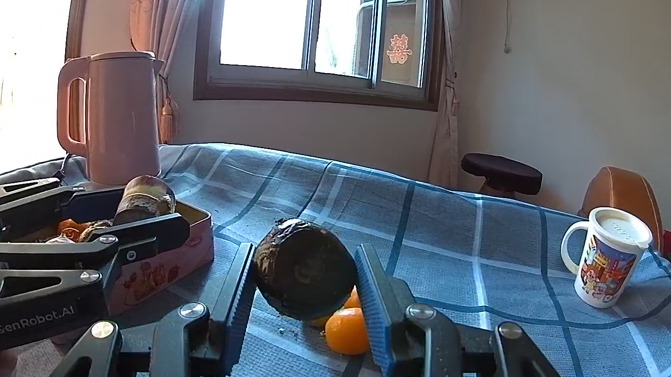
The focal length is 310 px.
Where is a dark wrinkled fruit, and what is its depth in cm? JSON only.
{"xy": [304, 266], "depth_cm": 10.3}
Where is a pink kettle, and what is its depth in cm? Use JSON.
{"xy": [120, 133], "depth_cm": 43.2}
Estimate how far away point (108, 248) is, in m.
0.10
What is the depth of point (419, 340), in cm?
6.9
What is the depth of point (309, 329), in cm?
22.1
